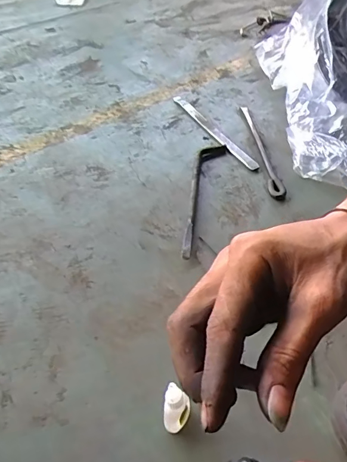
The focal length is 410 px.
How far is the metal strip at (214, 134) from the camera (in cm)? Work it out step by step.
Edge pixels: (175, 96), (258, 169)
Physical size ≈ 22.0 cm
Size in the image = √((258 - 175)² + (169 - 96)²) = 111 px
Depth = focal length × physical size / size in the image = 410 × 22.0 / 111 = 81.3 cm
